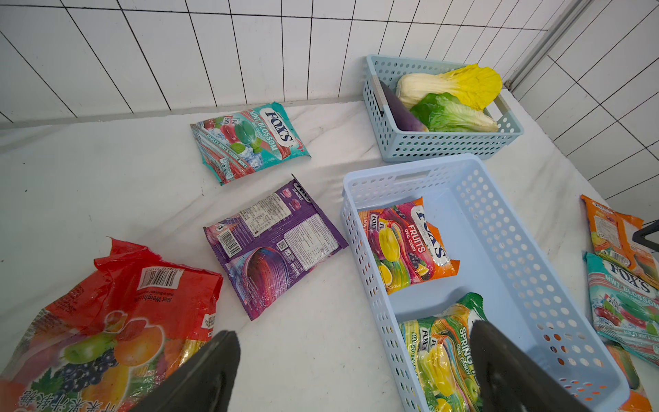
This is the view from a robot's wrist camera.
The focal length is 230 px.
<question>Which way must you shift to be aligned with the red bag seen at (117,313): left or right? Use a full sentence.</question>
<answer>With respect to the fingers, the red bag seen at (117,313) is located on the left.</answer>
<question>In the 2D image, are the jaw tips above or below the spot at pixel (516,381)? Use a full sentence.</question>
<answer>In the 2D image, the jaw tips are above the spot at pixel (516,381).</answer>
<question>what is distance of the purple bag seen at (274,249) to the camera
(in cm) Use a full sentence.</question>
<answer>The purple bag seen at (274,249) has a depth from the camera of 31.0 cm.</answer>
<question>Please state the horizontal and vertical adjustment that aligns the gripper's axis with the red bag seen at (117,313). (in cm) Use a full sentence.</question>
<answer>To center the red bag seen at (117,313) on the tool axis, the gripper moves 22.3 cm to the left and 10.5 cm down.</answer>
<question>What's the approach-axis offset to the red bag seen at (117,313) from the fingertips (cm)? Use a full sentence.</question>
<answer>The approach-axis offset between the TCP and the red bag seen at (117,313) is 9.9 cm.</answer>
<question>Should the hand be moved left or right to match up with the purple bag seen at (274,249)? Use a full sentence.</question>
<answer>From the hand's current position, the purple bag seen at (274,249) is to the left.</answer>
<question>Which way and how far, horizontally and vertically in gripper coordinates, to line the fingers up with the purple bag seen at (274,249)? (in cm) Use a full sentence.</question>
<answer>Aligning the claw with the purple bag seen at (274,249) in the gripper's own frame takes 8.9 cm to the left and 9.9 cm down.</answer>
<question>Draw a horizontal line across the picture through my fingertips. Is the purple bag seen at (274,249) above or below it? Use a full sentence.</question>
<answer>The purple bag seen at (274,249) appears above the fingertips in the picture.</answer>
